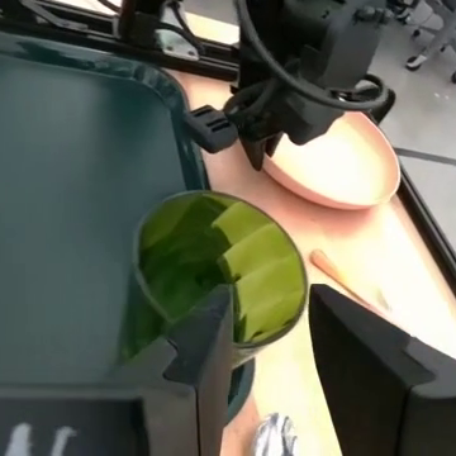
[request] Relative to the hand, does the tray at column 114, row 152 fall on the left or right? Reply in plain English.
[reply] The lateral correction needed for the tray at column 114, row 152 is to the left.
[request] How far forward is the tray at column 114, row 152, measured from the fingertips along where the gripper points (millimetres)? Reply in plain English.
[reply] Looking down the gripper's axis, the fingertips are behind the tray at column 114, row 152 by 324 millimetres.
